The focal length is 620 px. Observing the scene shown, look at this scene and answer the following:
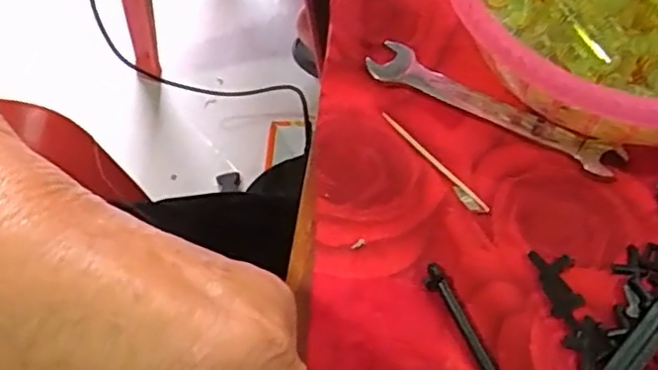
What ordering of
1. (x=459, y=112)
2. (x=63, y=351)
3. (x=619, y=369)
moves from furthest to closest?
(x=459, y=112) > (x=619, y=369) > (x=63, y=351)

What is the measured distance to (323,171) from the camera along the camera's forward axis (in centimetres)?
26.4

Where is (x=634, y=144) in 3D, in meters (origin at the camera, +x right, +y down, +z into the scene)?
(0.127, -0.017, 0.259)

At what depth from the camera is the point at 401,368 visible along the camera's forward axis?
8.85 inches

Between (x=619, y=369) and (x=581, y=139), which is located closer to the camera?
(x=619, y=369)

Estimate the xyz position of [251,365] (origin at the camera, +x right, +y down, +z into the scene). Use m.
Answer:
(-0.016, 0.037, 0.129)

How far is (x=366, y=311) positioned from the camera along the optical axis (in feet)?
0.78

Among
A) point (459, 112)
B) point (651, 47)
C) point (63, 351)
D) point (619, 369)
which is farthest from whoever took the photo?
point (459, 112)

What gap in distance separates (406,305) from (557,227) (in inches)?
2.74

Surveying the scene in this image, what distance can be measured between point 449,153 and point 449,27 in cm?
6.7

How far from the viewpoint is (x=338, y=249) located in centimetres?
25.2

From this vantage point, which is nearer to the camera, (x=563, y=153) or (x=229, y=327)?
(x=229, y=327)

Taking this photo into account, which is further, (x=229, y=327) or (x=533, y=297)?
(x=533, y=297)

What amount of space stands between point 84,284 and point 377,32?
20.7 cm

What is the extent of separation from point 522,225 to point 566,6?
0.10 metres

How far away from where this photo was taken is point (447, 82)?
0.931 ft

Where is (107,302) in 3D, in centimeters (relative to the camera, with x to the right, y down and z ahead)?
(-4.5, 2.4, 12.7)

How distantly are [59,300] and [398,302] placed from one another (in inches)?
5.56

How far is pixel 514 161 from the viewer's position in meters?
0.27

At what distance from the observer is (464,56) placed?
29.0cm

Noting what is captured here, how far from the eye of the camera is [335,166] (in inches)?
10.40

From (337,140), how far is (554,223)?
96 mm

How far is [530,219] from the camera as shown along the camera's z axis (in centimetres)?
25.2
